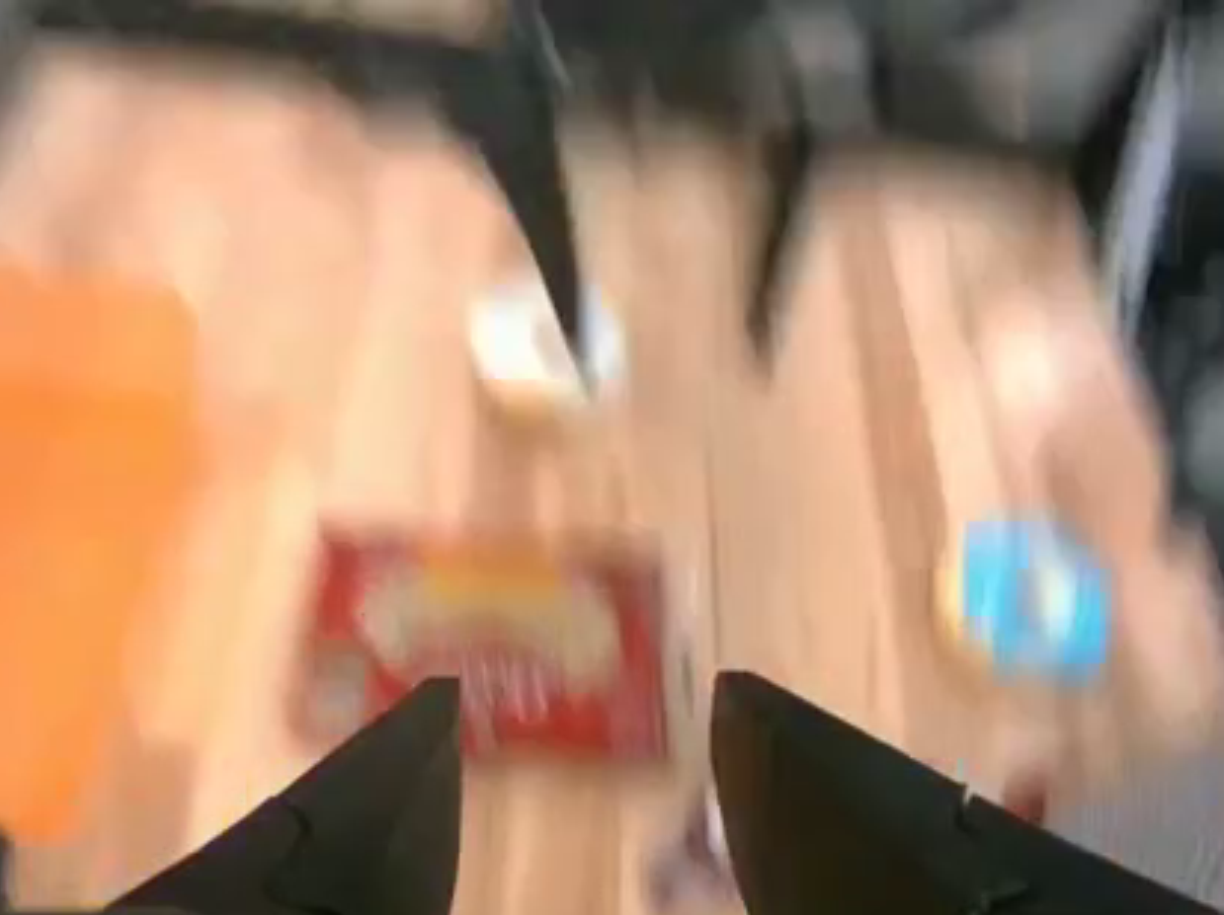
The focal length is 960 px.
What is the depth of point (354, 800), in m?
0.073
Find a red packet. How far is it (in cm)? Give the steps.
Position in the image: (517, 617)
Edges: (310, 636), (662, 660)
Size in pixels = sqrt((662 - 310)^2 + (660 - 636)^2) = 353 px
Physical size ≈ 15.6 cm
Depth = focal length * physical size / size in pixels = 960 * 15.6 / 353 = 42.4 cm
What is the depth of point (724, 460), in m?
0.517
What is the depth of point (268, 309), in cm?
53.8
